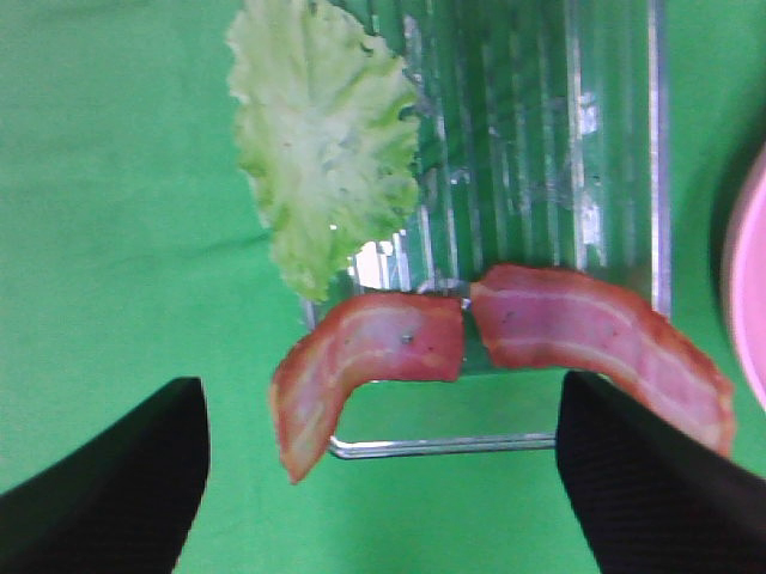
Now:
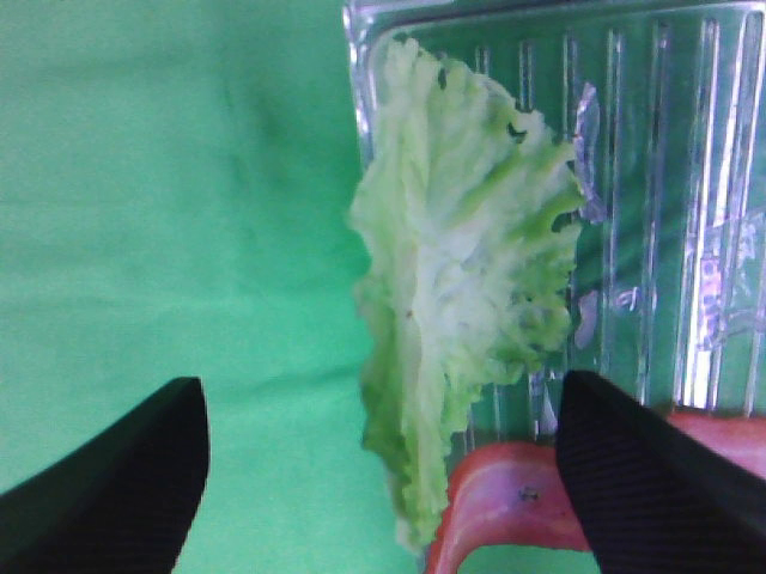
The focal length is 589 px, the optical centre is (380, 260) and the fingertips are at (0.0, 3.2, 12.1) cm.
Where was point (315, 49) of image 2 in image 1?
out of view
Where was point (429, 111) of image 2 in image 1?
[303, 26]
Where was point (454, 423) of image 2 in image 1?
[341, 263]
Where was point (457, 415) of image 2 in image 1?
[344, 258]
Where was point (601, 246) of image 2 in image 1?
[434, 135]
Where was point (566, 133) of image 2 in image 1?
[402, 51]
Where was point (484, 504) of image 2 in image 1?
[372, 342]
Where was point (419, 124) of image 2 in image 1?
[296, 34]
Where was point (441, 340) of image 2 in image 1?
[325, 195]
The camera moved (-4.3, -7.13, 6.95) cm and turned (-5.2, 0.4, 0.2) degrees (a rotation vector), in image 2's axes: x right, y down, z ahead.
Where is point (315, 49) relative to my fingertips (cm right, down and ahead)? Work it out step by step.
In image 1: out of view, so can't triangulate
Depth ≈ 15.7 cm
Right of the camera = (x - centre x) × depth / focal length = (315 - 380) × 15.7 / 589 = -1.7 cm
Down from the camera = (y - centre y) × depth / focal length = (49 - 260) × 15.7 / 589 = -5.6 cm
From the fingertips = (right, down, depth) - fingertips = (-1.7, -5.6, 15.7) - (0.0, 3.2, 12.1) = (-1.7, -8.8, 3.6) cm
Between the fingers? no
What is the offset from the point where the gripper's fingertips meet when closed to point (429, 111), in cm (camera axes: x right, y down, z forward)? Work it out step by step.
In image 1: (303, 26)
Lens distortion: small
Without the rotation = (303, 26) rotated by (5.2, -0.4, -0.2) degrees = (295, -38)
Disparity in y = -38 - 111 = -149 px
Pixels from centre = -38 - 260 = -298 px
Depth = (focal length × move down - pixels from centre × move ahead) / disparity = (589 × (-7.13) - (-298) × 6.95) / (-149) = (-4199.57 - (-2071.1)) / (-149) = -2128.47 / (-149) = 14.3 cm
Right of the camera = (x - centre x) × depth / focal length = (429 - 380) × 14.3 / 589 = 1.2 cm
Down from the camera = (y - centre y) × depth / focal length = (111 - 260) × 14.3 / 589 = -3.6 cm
From the fingertips = (right, down, depth) - fingertips = (1.2, -3.6, 14.3) - (0.0, 3.2, 12.1) = (1.2, -6.8, 2.2) cm
Between the fingers? no
